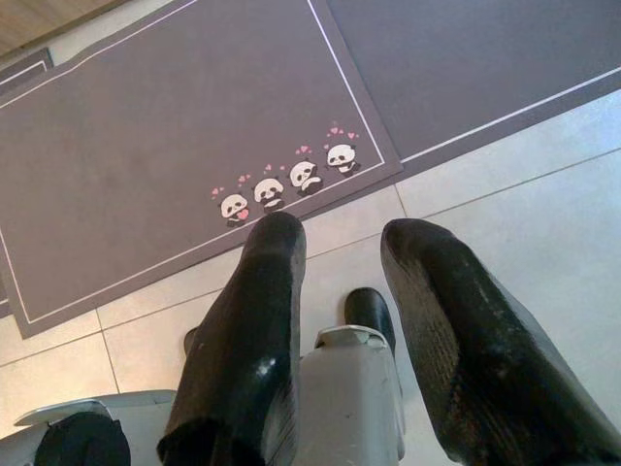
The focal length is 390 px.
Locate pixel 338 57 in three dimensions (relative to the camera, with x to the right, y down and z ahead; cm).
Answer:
(4.6, -27.8, 64.6)

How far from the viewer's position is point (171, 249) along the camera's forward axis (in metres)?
0.68

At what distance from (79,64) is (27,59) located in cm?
11.7

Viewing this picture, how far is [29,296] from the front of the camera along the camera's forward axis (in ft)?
2.38

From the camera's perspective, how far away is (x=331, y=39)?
651mm

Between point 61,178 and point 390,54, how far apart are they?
63.0cm

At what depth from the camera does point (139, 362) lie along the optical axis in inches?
26.89

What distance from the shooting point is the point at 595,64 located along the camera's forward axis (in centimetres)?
58.6

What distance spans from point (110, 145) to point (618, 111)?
2.732ft

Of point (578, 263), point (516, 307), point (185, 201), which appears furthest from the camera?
point (185, 201)

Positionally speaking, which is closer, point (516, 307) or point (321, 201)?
point (516, 307)

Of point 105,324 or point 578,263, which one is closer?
point 578,263

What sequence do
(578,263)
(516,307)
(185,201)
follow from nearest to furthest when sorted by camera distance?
(516,307) < (578,263) < (185,201)

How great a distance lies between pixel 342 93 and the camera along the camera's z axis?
0.64 meters

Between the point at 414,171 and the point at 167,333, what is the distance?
1.632 feet

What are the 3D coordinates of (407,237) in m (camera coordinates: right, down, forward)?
(0.021, 0.002, 0.085)

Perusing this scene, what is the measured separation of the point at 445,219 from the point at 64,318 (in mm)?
692

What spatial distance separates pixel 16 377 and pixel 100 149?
0.45 metres

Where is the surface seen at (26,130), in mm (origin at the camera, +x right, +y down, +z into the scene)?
(-546, -184, 752)

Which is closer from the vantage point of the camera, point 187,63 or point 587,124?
point 587,124

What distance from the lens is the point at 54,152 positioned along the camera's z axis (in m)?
0.73

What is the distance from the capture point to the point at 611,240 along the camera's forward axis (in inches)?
22.32

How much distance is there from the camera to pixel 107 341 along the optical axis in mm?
697
